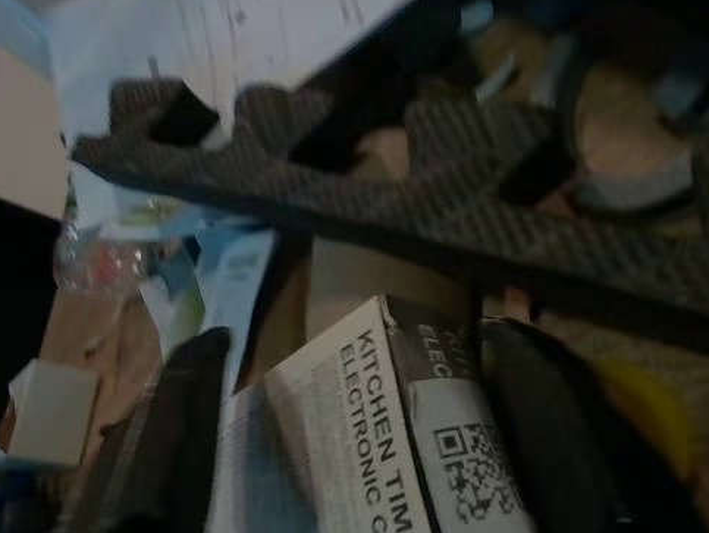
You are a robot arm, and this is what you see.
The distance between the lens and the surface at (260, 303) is 7 inches.
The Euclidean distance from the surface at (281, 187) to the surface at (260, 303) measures 2 inches.
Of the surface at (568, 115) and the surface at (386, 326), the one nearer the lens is the surface at (386, 326).
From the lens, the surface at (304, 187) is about 5 inches away.
